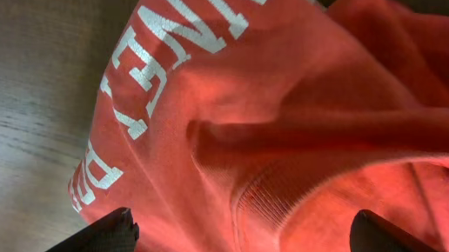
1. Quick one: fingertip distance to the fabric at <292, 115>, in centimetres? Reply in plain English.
4.9 cm in a straight line.
